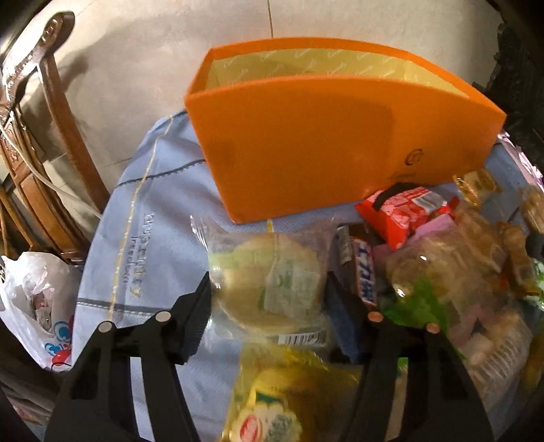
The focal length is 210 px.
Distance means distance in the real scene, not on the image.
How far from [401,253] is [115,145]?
21.30 inches

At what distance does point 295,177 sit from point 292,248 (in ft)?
0.18

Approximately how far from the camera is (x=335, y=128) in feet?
0.35

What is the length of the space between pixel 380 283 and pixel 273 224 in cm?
9.6

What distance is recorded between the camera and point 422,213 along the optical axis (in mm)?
123

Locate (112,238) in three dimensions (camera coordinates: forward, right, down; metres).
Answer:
(0.186, -0.175, 0.014)

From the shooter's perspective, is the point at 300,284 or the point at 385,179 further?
the point at 385,179

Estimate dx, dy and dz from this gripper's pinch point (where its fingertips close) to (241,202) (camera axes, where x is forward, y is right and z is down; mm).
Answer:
(20, -19, -51)

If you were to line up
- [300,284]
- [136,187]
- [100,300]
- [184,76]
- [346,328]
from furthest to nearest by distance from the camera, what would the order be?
1. [184,76]
2. [136,187]
3. [100,300]
4. [300,284]
5. [346,328]

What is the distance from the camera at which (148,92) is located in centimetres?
28.1

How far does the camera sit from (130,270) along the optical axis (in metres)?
0.16

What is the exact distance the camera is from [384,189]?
0.538 ft

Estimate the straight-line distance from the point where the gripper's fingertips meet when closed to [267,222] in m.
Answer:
0.06

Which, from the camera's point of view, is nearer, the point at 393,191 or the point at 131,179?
the point at 393,191

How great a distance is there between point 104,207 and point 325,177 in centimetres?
34.0

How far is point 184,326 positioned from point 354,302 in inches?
2.85

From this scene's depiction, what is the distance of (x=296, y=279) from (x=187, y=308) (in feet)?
0.18

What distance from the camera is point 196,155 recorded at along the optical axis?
0.778 feet

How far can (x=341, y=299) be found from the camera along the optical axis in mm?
86

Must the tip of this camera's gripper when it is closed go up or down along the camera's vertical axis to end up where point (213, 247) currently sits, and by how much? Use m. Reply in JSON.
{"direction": "up", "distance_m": 0.024}

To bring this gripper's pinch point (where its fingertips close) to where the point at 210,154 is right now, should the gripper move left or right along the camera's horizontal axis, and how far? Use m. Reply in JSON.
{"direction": "left", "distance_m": 0.032}

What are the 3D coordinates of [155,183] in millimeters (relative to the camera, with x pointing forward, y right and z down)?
(222, -137, -51)

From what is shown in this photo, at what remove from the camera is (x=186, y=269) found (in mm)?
159

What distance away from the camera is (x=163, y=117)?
32.8 cm

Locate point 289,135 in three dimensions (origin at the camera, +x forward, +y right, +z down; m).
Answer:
(0.109, 0.011, -0.050)

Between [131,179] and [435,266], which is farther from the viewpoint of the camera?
[131,179]

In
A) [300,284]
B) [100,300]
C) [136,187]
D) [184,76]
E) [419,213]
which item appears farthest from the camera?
[184,76]
